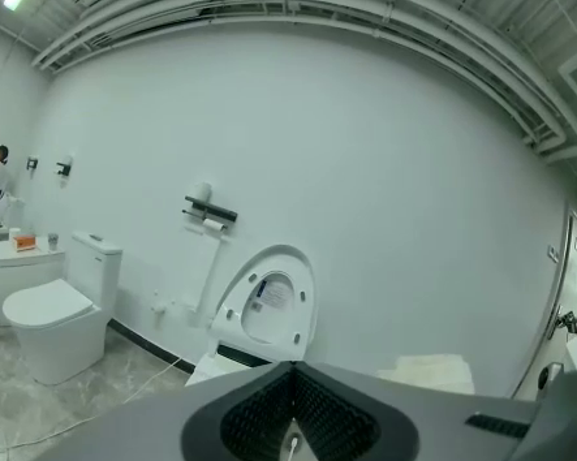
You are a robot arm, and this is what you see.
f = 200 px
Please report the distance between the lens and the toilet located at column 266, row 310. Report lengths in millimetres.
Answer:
799
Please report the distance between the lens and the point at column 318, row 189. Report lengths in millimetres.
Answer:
1036
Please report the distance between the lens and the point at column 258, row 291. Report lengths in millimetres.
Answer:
823
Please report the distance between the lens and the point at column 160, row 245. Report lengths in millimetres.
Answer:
1078
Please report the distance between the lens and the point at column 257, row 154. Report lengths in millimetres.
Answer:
1088
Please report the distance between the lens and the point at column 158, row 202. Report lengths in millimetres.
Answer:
1112
